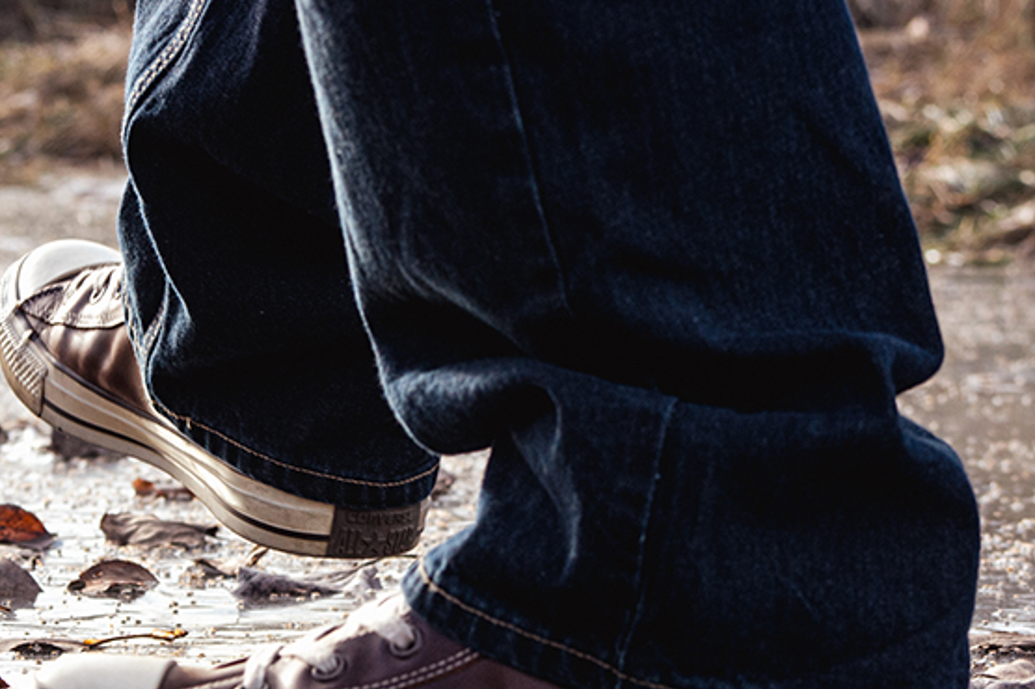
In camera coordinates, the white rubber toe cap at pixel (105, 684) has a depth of 76.2 centimeters.
